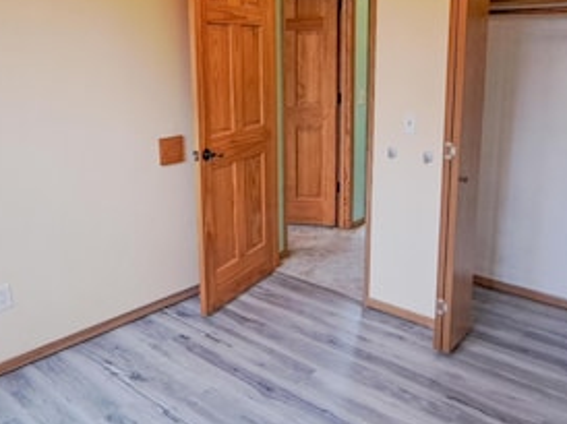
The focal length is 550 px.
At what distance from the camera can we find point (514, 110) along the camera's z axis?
3.23 metres

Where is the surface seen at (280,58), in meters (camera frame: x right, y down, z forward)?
(-0.03, -1.06, 3.69)

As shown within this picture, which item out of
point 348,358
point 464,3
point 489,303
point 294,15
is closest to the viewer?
point 464,3

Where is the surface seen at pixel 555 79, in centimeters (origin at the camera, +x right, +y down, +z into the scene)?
(150, -75, 305)

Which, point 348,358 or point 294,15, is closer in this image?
point 348,358

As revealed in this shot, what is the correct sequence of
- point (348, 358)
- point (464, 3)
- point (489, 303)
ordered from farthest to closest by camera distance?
point (489, 303) > point (348, 358) > point (464, 3)

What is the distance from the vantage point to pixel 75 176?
272 centimetres

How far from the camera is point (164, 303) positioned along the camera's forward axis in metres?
3.31

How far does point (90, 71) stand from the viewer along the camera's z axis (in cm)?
266

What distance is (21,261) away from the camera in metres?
2.61

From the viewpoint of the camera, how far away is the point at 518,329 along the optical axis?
10.1 ft

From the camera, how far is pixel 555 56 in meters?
3.01

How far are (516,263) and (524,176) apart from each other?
55cm

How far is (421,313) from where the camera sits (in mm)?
3100

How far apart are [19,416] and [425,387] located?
5.75ft

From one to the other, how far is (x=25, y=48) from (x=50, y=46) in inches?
4.6

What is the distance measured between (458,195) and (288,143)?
90.5 inches

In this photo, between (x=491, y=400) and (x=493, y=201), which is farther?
(x=493, y=201)

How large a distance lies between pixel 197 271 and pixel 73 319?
84 centimetres

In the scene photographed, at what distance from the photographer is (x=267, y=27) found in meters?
3.31

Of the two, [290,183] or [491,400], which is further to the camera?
[290,183]

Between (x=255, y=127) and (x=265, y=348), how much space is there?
1322 millimetres

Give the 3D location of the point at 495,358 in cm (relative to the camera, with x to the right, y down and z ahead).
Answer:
(103, 70, 279)
